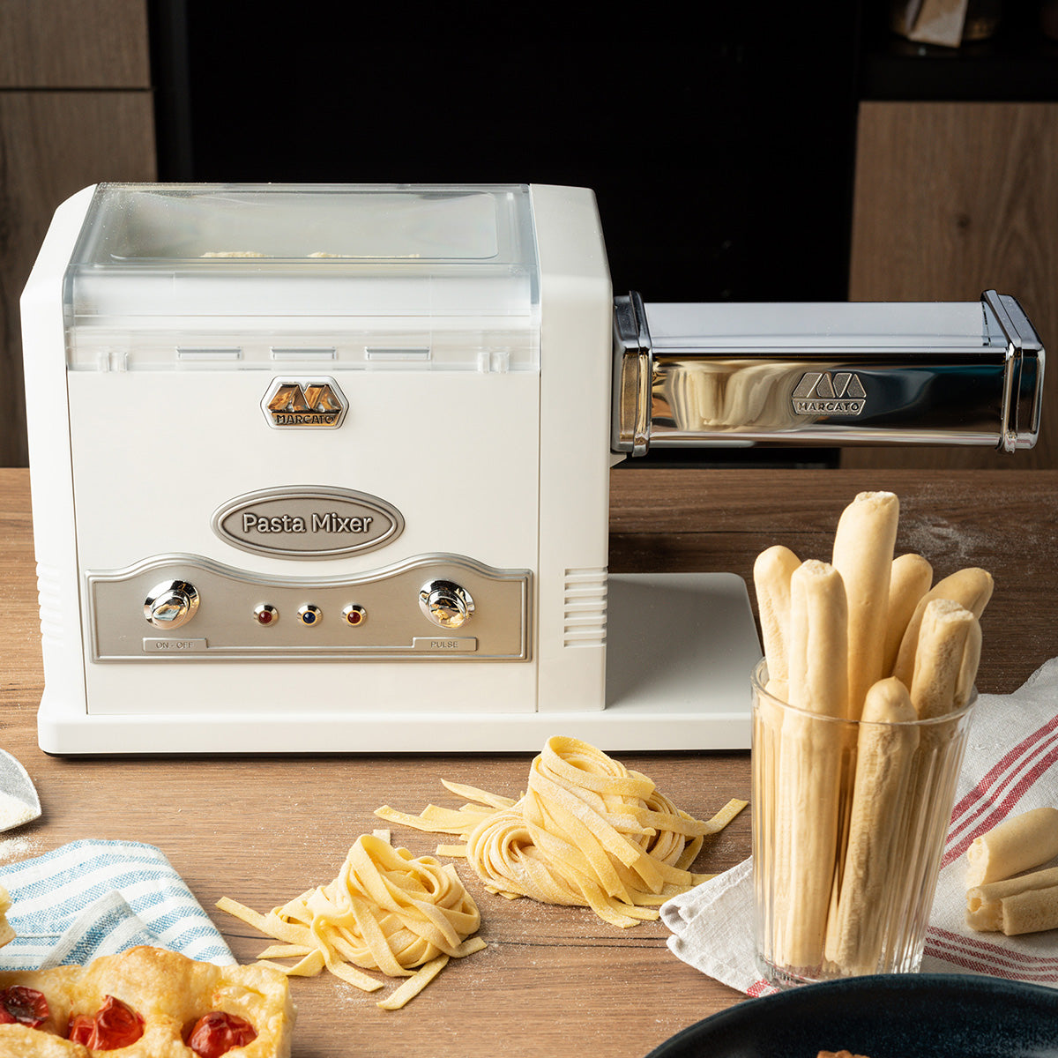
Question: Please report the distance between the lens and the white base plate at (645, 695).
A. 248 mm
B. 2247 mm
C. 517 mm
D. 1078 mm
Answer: D. 1078 mm

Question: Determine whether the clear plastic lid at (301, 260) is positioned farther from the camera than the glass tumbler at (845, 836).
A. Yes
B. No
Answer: A. Yes

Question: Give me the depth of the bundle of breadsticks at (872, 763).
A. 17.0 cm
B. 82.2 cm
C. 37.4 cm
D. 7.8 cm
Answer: B. 82.2 cm

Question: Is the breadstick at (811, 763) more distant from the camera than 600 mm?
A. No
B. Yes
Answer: B. Yes

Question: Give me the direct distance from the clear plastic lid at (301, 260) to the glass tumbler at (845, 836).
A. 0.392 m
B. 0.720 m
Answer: A. 0.392 m

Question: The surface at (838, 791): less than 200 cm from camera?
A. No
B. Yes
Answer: B. Yes

